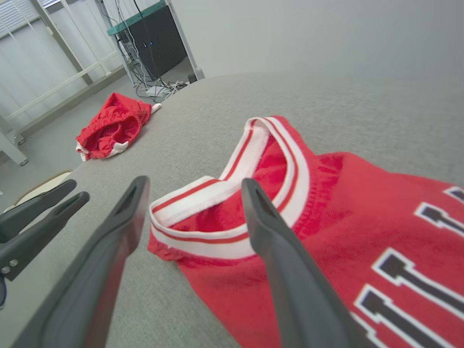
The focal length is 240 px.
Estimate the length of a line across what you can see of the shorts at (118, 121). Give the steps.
Actual span ≈ 15.0 cm
Opposite edges: (87, 160), (136, 100)
Span in pixels = √((136 − 87)² + (160 − 100)²) = 77 px
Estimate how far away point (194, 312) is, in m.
0.166
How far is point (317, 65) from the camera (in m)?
0.636
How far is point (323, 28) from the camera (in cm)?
57.1
